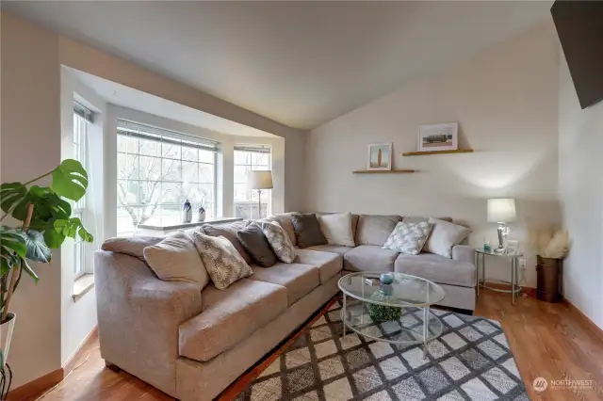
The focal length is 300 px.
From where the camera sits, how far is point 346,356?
2.11m

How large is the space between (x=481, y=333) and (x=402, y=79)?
3.03m

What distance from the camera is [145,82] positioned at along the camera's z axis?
2422mm

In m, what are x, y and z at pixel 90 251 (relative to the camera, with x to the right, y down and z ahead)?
(-1.87, 0.45, 2.64)

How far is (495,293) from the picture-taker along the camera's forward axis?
3.49m

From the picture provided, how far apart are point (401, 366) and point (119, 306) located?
1864mm

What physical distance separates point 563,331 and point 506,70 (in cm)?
288

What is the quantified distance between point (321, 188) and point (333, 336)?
2733mm

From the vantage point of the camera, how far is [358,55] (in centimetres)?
295

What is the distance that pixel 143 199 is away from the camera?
10.5 ft

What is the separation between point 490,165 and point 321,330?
291cm

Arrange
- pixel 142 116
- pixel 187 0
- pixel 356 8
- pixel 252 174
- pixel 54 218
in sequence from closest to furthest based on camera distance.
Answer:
pixel 54 218
pixel 187 0
pixel 356 8
pixel 142 116
pixel 252 174

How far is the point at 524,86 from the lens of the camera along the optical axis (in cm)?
350

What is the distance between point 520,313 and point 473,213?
1285 millimetres

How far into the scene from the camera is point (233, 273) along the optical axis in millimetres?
2289

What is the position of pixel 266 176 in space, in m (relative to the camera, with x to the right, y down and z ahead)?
(-0.47, -0.32, 3.96)

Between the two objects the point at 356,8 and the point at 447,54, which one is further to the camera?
the point at 447,54

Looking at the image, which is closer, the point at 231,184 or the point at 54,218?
the point at 54,218

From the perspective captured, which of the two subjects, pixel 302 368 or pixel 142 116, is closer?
pixel 302 368

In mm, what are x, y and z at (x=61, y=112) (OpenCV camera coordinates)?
(-1525, -560, 1896)

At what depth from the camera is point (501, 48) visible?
3582 millimetres

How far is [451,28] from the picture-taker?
2.92 m

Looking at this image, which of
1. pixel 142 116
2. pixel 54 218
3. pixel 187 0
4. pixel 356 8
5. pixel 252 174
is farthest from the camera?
pixel 252 174
